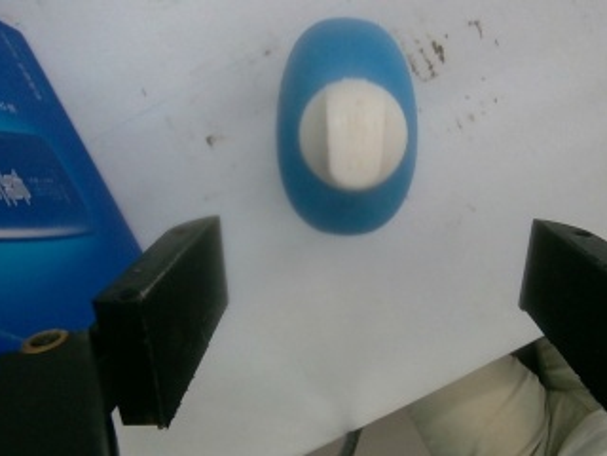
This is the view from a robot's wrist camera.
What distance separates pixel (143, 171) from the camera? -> 31.4 centimetres or so.
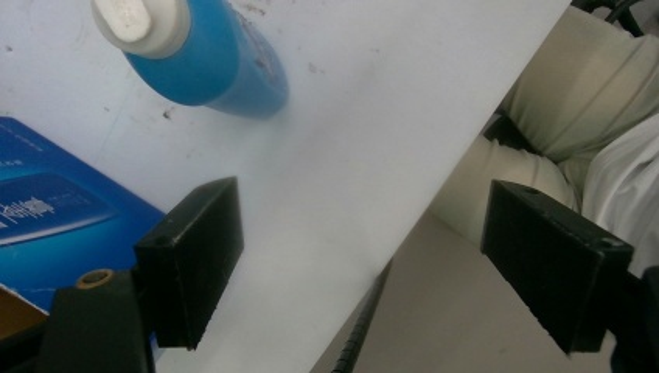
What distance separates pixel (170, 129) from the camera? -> 32.0 centimetres or so.
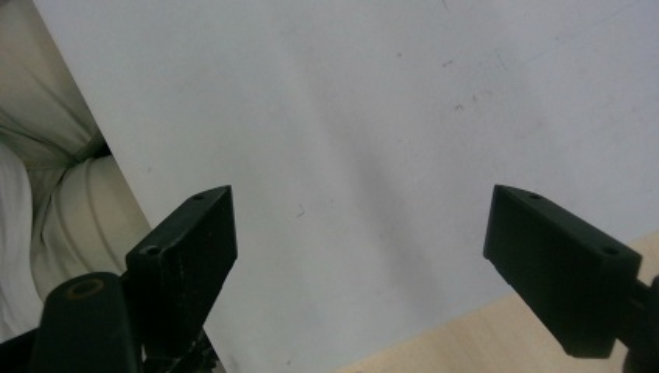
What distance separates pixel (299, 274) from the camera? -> 22.2 centimetres or so.
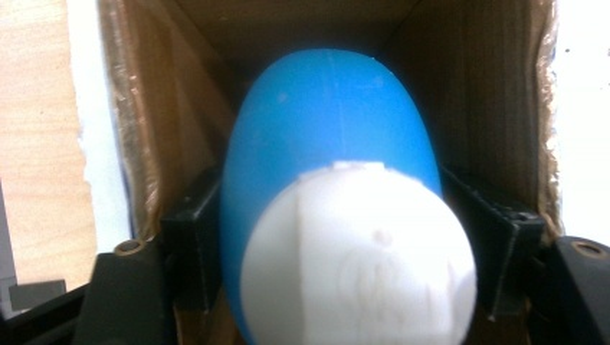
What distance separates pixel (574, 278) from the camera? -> 5.5 centimetres or so.
